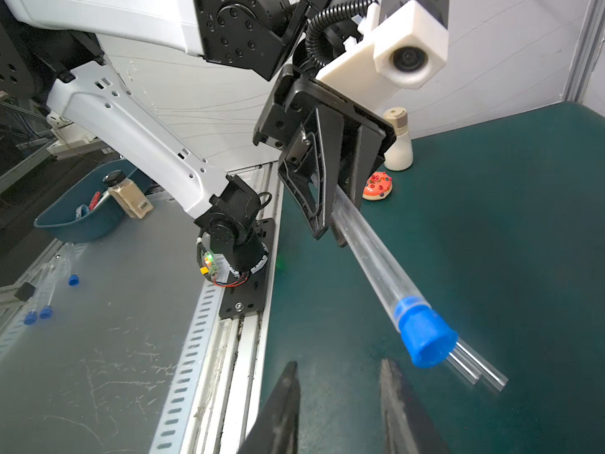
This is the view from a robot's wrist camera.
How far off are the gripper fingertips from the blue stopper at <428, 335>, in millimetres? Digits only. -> 33
